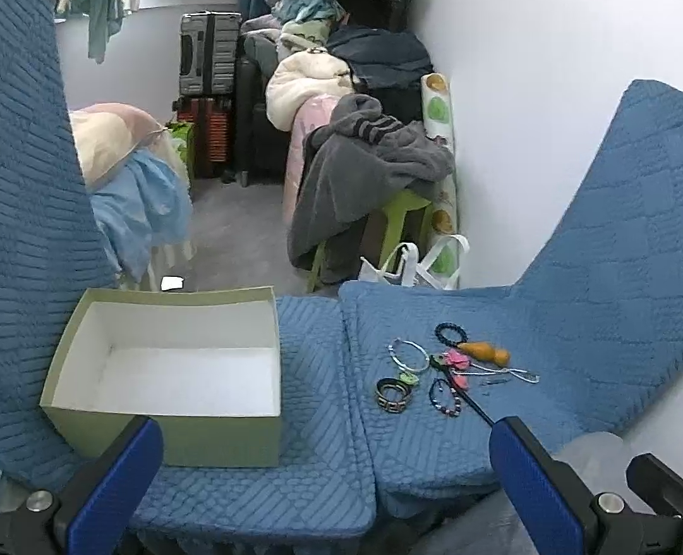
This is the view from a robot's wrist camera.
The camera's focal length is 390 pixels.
Query: Say how much deeper the long dark hairpin at (479, 411) sits than the blue padded seats at (324, 459). I need it in cm. Roughly is fine. Reply in plain English.
Result: Taking the blue padded seats at (324, 459) as the reference, the long dark hairpin at (479, 411) is farther away by 9 cm.
Query: What's the depth to the orange wooden pendant at (485, 353), in cm? Roughly is fine. Reply in plain English.
Result: The orange wooden pendant at (485, 353) appears at a camera distance of 56 cm.
Query: Compute the depth difference, the point at (23, 152) minus the point at (121, 461). I need it in cm. Roughly is fine. Reply in plain English.
Result: In this image, the point at (23, 152) is behind the point at (121, 461) by roughly 21 cm.
Query: The green box at (167, 368) is how far from the camera, in cm? Roughly is fine. Reply in plain English.
Result: The z-distance from the camera to the green box at (167, 368) is 46 cm.
Query: Need depth of the point at (478, 181) from the camera. I need it in cm. Roughly is fine. Reply in plain English.
Result: The scene depth at the point at (478, 181) is 104 cm.
